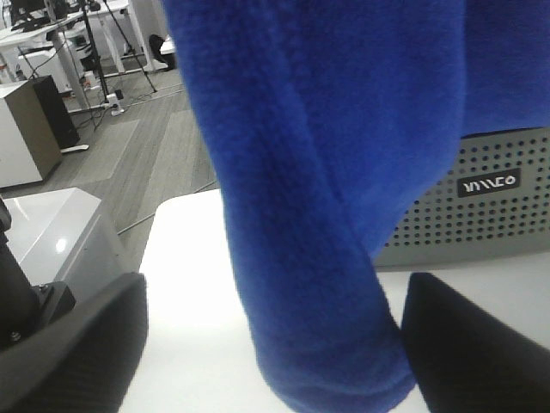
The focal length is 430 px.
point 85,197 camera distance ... 1332 millimeters.
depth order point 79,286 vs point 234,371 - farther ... Point 79,286.
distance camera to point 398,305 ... 427 millimeters.
